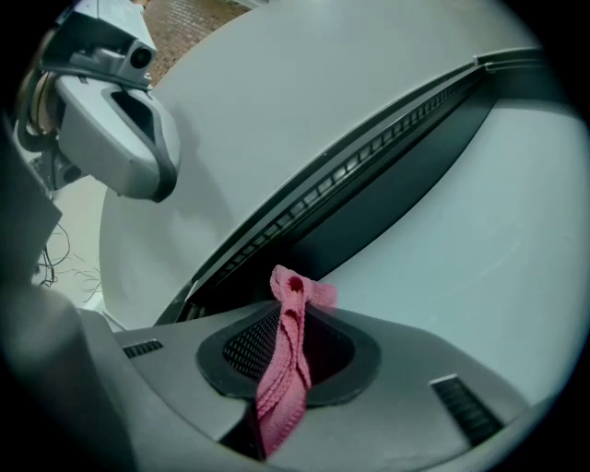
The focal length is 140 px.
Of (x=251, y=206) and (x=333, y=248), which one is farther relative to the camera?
(x=251, y=206)

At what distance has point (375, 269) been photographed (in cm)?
10.8

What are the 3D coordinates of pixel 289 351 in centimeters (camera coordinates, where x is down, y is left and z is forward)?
(9.3, 0.3, 9.2)

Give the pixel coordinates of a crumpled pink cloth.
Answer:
[285,379]

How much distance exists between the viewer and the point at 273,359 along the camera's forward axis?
0.088 m

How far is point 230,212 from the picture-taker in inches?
7.70

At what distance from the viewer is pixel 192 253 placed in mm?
218

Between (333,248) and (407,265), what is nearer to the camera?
(407,265)

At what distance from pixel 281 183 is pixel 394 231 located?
0.486 ft

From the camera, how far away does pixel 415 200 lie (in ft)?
0.394

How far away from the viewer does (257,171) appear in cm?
18.1

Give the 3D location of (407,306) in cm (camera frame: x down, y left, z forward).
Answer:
(4.8, -7.6, 7.2)

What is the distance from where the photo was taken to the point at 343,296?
0.371 ft

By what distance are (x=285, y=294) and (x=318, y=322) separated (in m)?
0.036

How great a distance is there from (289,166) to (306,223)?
10.6 cm

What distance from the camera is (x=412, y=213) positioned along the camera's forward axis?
0.114 meters

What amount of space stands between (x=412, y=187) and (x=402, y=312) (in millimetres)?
121

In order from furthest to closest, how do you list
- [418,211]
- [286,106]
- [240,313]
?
[286,106] > [418,211] > [240,313]
